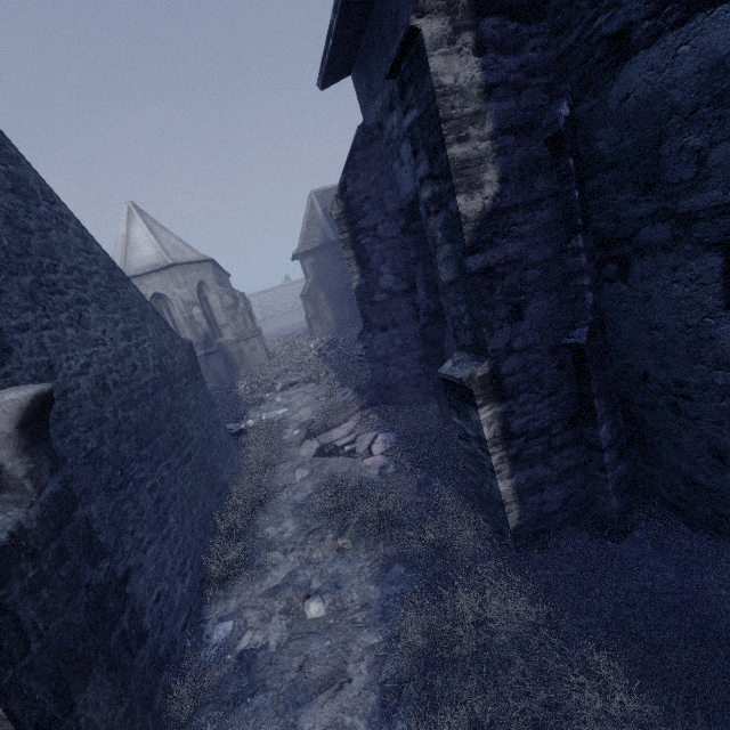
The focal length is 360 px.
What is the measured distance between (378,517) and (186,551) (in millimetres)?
2585

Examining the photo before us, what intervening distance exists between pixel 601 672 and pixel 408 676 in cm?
134

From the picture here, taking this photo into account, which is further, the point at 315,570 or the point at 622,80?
the point at 315,570

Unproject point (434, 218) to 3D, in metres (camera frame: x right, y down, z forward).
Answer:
(0.66, -1.41, 3.51)

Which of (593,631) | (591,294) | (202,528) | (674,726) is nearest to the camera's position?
(674,726)

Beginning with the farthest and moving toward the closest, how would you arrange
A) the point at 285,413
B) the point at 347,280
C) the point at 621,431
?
the point at 347,280 > the point at 285,413 > the point at 621,431

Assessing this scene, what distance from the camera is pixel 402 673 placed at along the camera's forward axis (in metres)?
2.94

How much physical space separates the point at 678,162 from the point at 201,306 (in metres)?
21.6

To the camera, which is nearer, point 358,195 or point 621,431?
point 621,431

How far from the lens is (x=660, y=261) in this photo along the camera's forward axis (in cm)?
285

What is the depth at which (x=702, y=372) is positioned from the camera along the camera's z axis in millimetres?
2834

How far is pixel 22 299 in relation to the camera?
11.3 feet

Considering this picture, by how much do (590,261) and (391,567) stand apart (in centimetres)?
395

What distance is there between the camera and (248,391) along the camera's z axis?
16734 mm

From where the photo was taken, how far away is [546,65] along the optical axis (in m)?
3.08

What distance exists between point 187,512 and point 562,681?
477 cm

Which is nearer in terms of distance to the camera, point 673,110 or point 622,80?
point 673,110

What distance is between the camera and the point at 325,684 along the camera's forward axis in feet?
10.6

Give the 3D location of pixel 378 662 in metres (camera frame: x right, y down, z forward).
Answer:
(0.12, 2.69, 3.30)

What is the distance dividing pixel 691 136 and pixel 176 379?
7.07 metres

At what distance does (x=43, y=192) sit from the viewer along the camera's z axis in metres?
4.43

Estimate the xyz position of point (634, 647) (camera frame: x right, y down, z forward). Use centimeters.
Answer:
(182, 190, 246)

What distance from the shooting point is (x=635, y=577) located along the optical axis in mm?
3102
